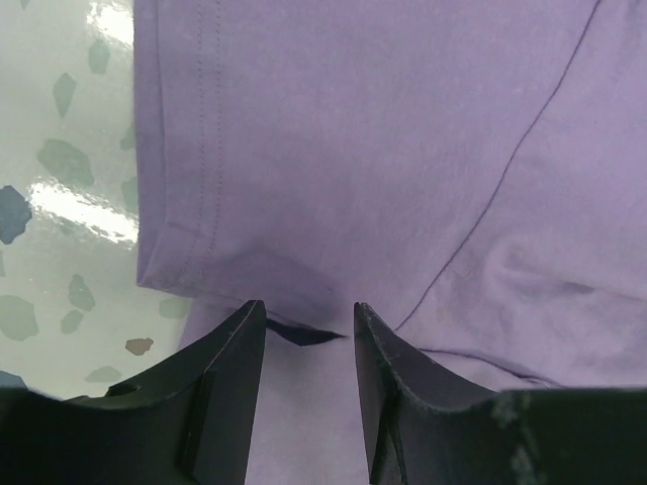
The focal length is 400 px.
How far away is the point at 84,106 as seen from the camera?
0.141m

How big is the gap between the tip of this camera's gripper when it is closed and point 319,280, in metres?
0.032

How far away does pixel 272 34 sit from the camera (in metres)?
0.148

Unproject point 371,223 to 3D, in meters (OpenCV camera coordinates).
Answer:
(0.019, -0.010, 0.177)

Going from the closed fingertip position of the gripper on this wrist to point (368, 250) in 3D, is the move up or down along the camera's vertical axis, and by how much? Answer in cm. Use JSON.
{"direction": "up", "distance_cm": 2.2}

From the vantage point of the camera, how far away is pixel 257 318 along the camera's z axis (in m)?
0.128

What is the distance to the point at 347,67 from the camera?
157 millimetres

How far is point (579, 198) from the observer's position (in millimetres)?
199

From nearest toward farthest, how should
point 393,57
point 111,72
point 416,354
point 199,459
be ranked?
point 199,459, point 416,354, point 111,72, point 393,57

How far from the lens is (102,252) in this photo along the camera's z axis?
15.6 centimetres

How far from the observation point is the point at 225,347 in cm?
9.7

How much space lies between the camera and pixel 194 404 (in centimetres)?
6.8

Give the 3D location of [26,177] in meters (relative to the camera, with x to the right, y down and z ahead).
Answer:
(-0.111, -0.025, 0.143)

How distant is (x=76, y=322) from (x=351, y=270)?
0.387 feet

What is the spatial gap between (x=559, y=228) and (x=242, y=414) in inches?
7.06

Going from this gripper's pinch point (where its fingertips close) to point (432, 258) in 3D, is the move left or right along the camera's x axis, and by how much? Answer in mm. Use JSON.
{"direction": "right", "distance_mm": 57}

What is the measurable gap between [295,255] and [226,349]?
0.081m

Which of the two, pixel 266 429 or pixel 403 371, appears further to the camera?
pixel 266 429

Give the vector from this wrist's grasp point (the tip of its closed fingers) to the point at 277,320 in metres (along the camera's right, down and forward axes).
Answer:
(-0.016, 0.010, 0.030)

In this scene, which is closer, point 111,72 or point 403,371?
point 403,371

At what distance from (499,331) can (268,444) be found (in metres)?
0.134

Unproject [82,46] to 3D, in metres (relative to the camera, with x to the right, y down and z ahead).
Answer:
(-0.086, -0.069, 0.136)

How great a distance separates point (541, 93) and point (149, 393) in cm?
19.4

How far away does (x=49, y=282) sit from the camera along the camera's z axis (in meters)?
0.154

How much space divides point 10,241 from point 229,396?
0.389ft

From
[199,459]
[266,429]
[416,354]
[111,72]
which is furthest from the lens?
[266,429]

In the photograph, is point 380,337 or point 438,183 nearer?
point 380,337
